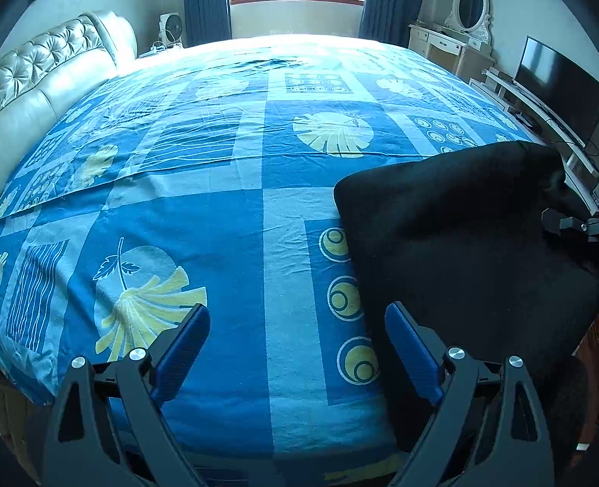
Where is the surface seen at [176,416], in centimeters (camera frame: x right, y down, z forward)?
(-8.7, 12.4, 11.8)

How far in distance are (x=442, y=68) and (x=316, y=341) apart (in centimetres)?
139.3

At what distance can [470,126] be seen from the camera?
1.241 feet

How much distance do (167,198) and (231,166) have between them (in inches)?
3.27

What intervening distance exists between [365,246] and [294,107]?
0.293m

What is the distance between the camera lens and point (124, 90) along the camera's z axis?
0.554 metres

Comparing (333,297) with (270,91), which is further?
(270,91)

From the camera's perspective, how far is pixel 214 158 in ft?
0.888

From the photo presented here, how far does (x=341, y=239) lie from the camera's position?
0.682 feet

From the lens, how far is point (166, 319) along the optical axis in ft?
0.522

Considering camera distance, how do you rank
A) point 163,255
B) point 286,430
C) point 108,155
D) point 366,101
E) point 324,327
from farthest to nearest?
point 366,101, point 108,155, point 163,255, point 324,327, point 286,430

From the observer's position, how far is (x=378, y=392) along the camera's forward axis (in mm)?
136

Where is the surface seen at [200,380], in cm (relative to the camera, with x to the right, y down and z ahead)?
(-6.9, 9.7, 13.7)

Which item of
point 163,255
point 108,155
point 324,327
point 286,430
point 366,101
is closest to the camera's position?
point 286,430

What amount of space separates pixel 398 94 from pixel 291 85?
24.7 centimetres

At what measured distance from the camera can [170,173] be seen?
25.6 cm

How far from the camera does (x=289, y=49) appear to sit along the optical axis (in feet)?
2.275

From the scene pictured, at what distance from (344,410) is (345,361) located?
0.036 metres

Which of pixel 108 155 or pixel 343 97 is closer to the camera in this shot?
pixel 108 155

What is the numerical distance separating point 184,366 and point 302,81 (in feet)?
1.815

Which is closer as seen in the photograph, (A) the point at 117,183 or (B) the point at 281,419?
(B) the point at 281,419

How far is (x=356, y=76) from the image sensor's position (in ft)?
1.615

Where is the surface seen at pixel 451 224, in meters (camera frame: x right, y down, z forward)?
(0.136, -0.017, 0.180)
